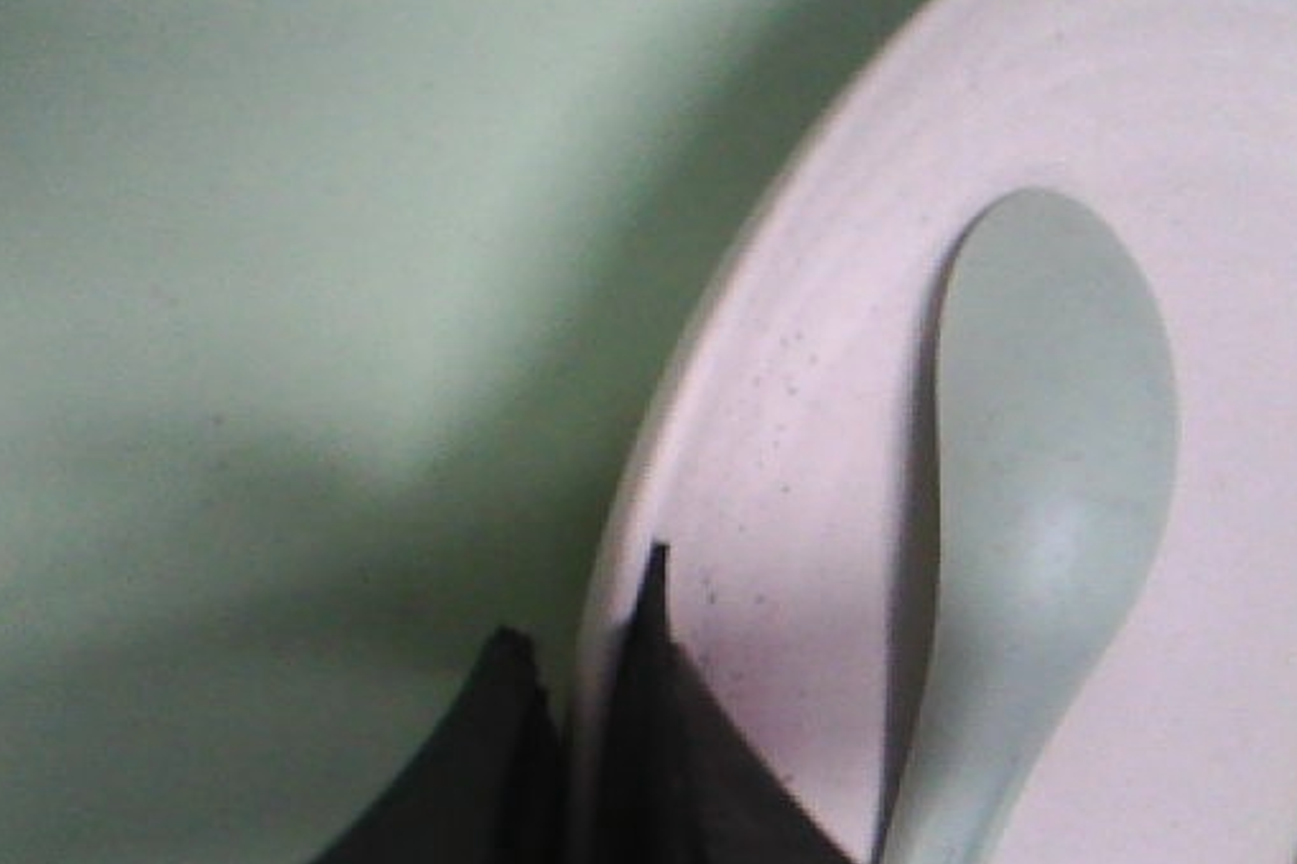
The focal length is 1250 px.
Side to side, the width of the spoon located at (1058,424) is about 3 centimetres.
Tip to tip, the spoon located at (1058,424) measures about 8 centimetres.
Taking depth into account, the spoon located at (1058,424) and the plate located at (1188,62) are 6 centimetres apart.
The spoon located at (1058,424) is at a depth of 16 centimetres.
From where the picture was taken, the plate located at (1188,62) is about 17 centimetres away.
